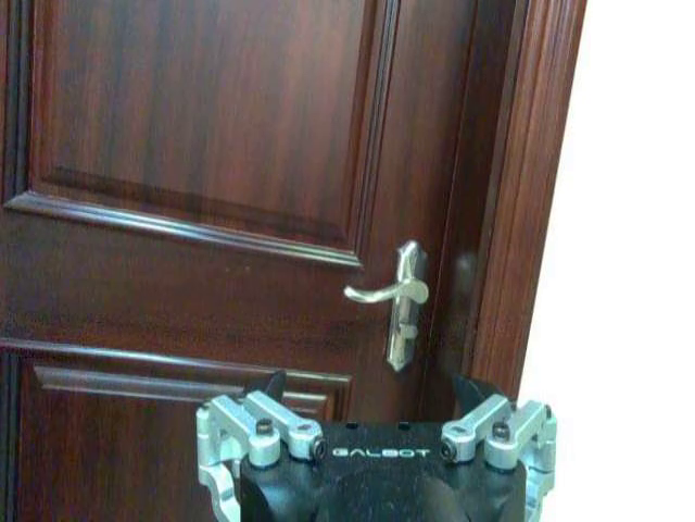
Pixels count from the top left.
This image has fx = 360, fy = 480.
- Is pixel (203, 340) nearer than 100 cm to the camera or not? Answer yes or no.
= yes
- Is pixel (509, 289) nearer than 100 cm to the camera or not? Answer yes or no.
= yes
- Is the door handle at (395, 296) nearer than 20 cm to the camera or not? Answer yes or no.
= no
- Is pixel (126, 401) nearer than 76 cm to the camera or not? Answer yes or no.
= yes
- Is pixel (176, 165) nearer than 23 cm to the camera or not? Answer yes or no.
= no
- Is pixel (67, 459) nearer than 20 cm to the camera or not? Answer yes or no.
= no
